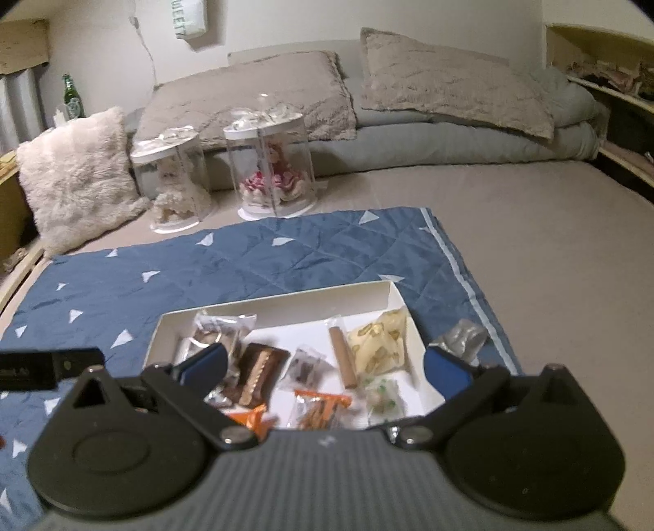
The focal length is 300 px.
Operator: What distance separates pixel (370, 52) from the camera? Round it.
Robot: 0.85 meters
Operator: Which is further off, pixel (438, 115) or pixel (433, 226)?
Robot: pixel (438, 115)
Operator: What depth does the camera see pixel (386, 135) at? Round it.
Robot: 0.82 meters
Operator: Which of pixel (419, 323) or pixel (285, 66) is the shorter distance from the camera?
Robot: pixel (419, 323)
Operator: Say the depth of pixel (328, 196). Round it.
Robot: 0.75 meters
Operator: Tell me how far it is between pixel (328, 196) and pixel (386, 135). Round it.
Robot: 0.28 meters
